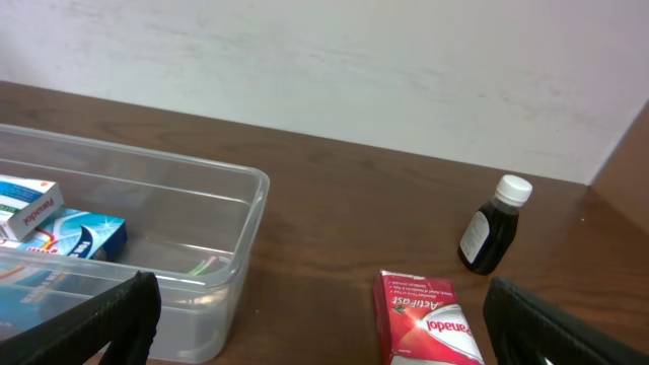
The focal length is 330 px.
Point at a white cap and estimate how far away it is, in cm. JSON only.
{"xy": [514, 188], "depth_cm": 32.3}
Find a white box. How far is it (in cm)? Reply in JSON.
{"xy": [30, 197], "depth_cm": 26.3}
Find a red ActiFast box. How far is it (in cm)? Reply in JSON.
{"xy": [424, 333], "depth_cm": 25.0}
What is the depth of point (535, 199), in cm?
55.5
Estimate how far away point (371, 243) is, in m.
0.38
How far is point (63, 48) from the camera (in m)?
0.55
